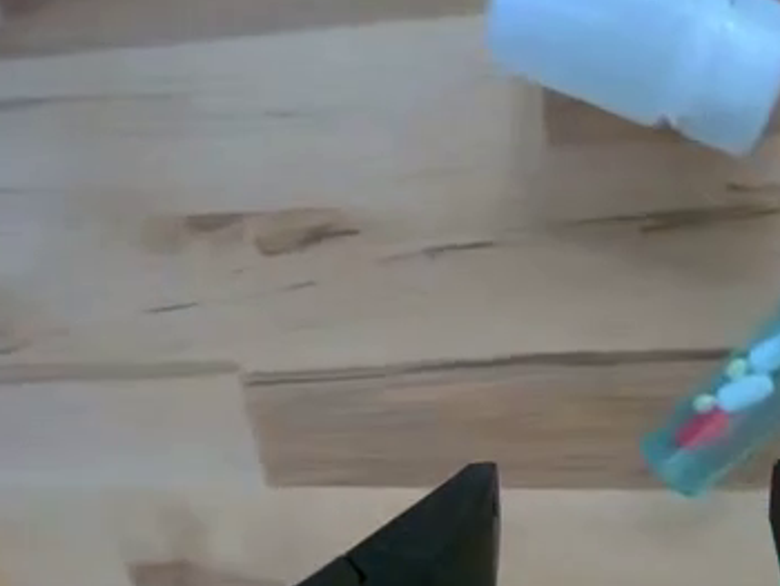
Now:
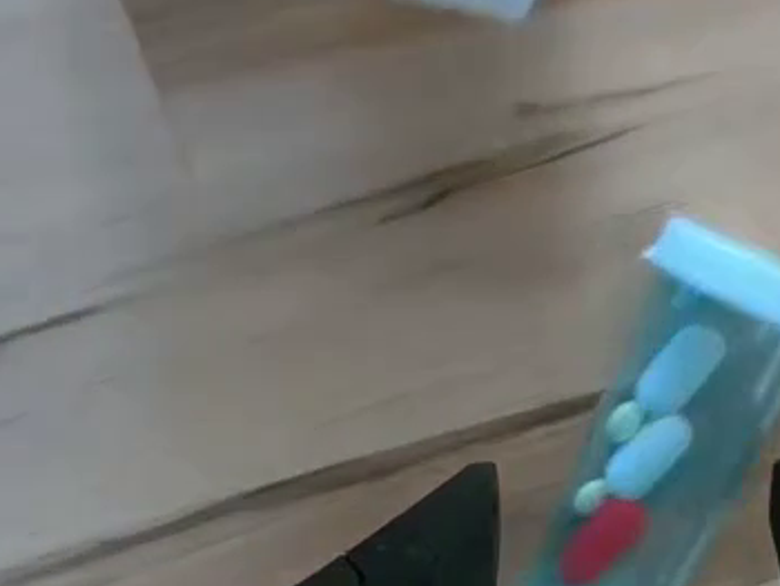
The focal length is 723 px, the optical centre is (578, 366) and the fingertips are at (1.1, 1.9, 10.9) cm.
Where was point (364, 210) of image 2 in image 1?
[634, 222]
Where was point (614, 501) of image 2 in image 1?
[717, 410]
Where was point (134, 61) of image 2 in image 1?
[542, 129]
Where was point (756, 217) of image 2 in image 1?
out of view
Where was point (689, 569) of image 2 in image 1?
[739, 462]
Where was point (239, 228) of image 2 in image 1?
[570, 219]
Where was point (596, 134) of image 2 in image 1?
[771, 208]
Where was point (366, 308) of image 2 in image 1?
[621, 274]
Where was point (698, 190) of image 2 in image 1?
out of view
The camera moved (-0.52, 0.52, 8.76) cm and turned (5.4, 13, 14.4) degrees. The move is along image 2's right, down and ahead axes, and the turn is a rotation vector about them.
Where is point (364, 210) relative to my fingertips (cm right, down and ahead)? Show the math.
Match in image 1: (634, 222)
Lens distortion: small
Corrected for the turn = (634, 222) rotated by (-5.4, -13, -14.4) degrees = (442, 301)
Parallax in y = 301 − 210 = 91 px
Pixels from centre = 301 − 366 = -65 px
Depth = (focal length × move down − pixels from centre × move ahead) ÷ parallax = (723 × 0.52 − (-65) × 8.76) ÷ 91 = (375.96 − (-569.4)) ÷ 91 = 945.36 ÷ 91 = 10.4 cm
Right of the camera = (x − centre x) × depth ÷ focal length = (364 − 578) × 10.4 ÷ 723 = -3.1 cm
Down from the camera = (y − centre y) × depth ÷ focal length = (210 − 366) × 10.4 ÷ 723 = -2.2 cm
From the fingertips = (right, down, depth) − fingertips = (-3.1, -2.2, 10.4) − (1.1, 1.9, 10.9) = (-4.2, -4.1, -0.5) cm
Would closing now pinch that exact spot? no
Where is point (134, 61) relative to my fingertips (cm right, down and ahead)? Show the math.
Match in image 1: (542, 129)
Lens distortion: small
Corrected for the turn = (542, 129) rotated by (-5.4, -13, -14.4) degrees = (326, 230)
Parallax in x = 326 − 134 = 192 px
Pixels from centre = 326 − 578 = -252 px
Depth = (focal length × move right − pixels from centre × move ahead) ÷ parallax = (723 × (-0.52) − (-252) × 8.76) ÷ 192 = (-375.96 − (-2207.52)) ÷ 192 = 1831.56 ÷ 192 = 9.5 cm
Right of the camera = (x − centre x) × depth ÷ focal length = (134 − 578) × 9.5 ÷ 723 = -5.8 cm
Down from the camera = (y − centre y) × depth ÷ focal length = (61 − 366) × 9.5 ÷ 723 = -4.0 cm
From the fingertips = (right, down, depth) − fingertips = (-5.8, -4.0, 9.5) − (1.1, 1.9, 10.9) = (-6.9, -5.9, -1.4) cm
Would closing now pinch that exact spot? no
